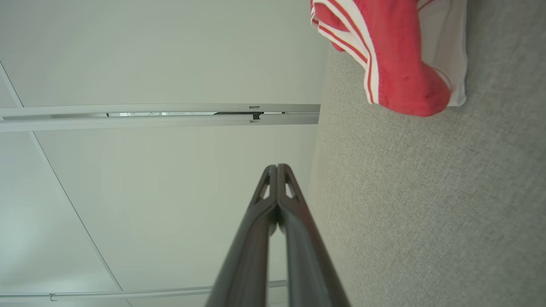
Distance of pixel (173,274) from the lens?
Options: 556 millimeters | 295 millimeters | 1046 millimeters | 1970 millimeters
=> 1046 millimeters
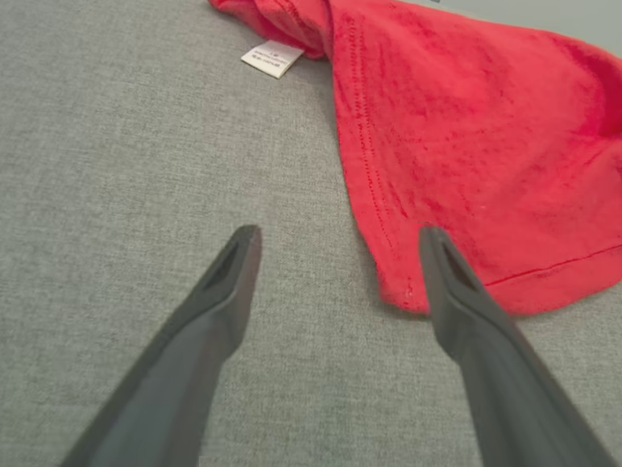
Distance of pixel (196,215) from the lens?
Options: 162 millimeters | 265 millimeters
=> 162 millimeters
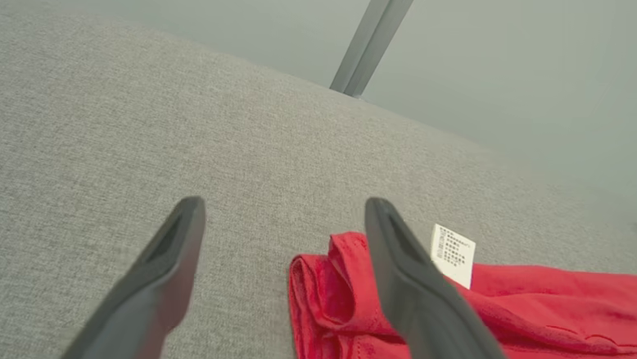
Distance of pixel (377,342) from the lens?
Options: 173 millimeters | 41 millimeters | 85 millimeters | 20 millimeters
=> 173 millimeters
